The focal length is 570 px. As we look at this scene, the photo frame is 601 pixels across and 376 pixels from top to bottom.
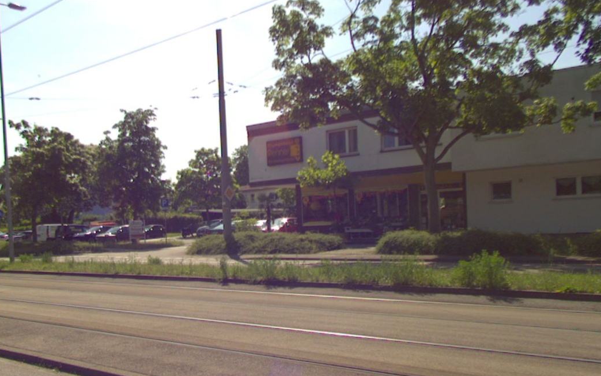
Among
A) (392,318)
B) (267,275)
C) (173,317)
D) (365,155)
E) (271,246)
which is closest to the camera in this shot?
(392,318)

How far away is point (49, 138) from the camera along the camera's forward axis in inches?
1485

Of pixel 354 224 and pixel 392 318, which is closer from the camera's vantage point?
pixel 392 318

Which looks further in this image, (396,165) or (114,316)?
(396,165)

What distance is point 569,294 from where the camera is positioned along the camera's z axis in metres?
9.75

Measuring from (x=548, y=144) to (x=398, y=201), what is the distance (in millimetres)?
8342

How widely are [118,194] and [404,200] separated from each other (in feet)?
64.6

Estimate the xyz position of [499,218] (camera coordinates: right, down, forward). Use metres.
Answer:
(9.36, 1.50, 29.34)

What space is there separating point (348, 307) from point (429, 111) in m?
12.4

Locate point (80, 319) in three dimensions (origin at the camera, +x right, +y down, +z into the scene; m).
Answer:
(-3.71, 2.15, 9.21)

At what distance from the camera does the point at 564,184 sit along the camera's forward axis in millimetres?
28169

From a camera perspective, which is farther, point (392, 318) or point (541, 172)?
point (541, 172)

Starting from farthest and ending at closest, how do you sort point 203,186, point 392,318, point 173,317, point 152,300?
1. point 203,186
2. point 152,300
3. point 173,317
4. point 392,318

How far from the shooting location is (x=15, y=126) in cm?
3894

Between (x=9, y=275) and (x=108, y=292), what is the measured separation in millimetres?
7891

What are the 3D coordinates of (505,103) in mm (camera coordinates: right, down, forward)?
(5733, -2297, 17811)

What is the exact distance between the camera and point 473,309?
9.26m

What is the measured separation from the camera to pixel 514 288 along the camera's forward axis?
10.4 m

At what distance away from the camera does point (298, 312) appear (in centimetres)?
923

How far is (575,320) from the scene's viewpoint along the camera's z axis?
8.21m

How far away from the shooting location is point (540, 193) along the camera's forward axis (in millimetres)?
28442

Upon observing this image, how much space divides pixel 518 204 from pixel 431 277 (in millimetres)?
19293

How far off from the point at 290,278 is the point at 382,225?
19393 millimetres
